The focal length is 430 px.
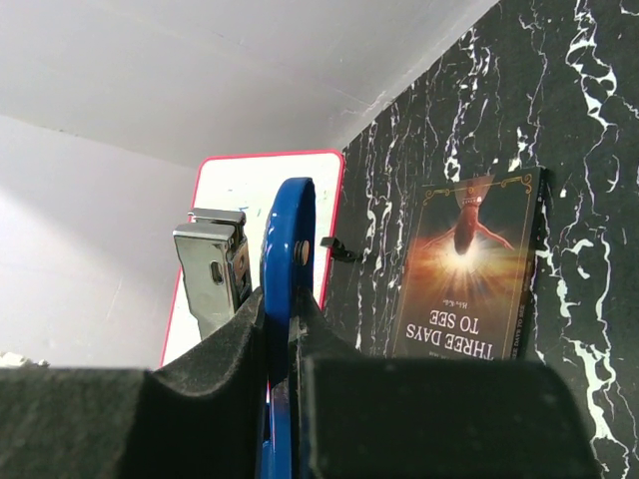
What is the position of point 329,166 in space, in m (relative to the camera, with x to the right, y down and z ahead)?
(0.015, -0.111, 0.657)

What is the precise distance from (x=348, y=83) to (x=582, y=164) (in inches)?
16.55

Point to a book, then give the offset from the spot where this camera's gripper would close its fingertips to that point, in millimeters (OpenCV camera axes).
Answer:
[472, 270], offset (153, 10, 252)

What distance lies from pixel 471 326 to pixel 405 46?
1.315 ft

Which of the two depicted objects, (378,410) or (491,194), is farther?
(491,194)

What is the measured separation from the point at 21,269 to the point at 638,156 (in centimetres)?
93.1

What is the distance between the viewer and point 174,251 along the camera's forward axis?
0.920 meters

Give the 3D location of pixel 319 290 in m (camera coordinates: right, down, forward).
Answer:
(-0.002, 0.073, 0.617)

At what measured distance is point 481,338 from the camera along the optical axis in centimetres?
37.2

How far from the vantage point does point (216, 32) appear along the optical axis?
0.611 m

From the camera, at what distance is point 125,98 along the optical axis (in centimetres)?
77.5

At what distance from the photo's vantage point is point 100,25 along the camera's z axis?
0.619 metres

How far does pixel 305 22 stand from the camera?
57.8cm

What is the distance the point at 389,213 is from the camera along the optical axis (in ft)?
1.922

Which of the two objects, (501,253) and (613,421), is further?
(501,253)

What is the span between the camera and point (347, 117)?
0.762 meters

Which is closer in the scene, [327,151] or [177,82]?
[327,151]

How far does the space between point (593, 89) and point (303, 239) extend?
334 mm
